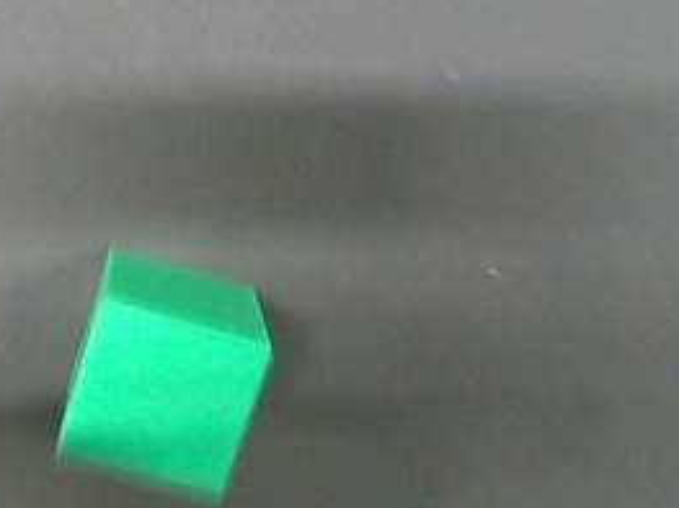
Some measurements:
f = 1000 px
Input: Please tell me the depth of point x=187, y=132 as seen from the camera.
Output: 0.22m
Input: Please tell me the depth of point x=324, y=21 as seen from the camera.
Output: 0.22m
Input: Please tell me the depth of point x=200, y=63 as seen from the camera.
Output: 0.21m
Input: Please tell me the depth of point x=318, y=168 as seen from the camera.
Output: 0.23m
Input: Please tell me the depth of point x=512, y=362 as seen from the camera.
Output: 0.25m
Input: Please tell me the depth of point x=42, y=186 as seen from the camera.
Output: 0.21m
